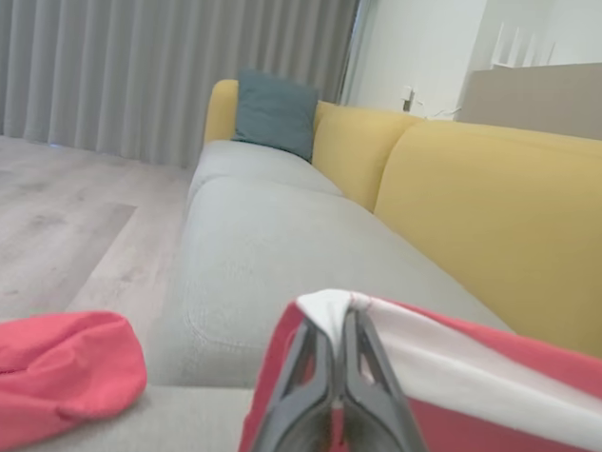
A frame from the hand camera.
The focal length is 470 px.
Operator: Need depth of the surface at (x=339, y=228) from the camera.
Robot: ~1.1 metres.
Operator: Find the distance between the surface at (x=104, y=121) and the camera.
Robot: ~3.5 metres.
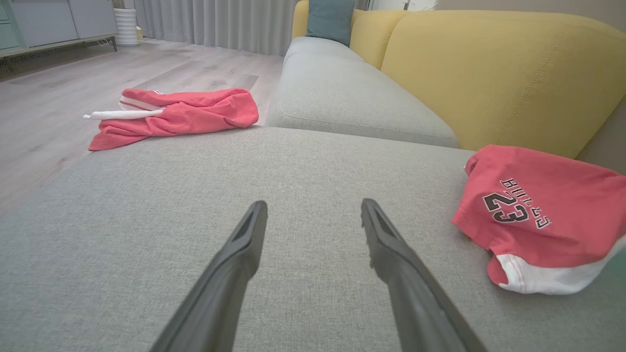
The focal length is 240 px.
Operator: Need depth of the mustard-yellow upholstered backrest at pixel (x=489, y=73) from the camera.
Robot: ~0.6 metres.
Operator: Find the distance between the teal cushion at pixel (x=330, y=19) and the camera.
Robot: ~2.4 metres.
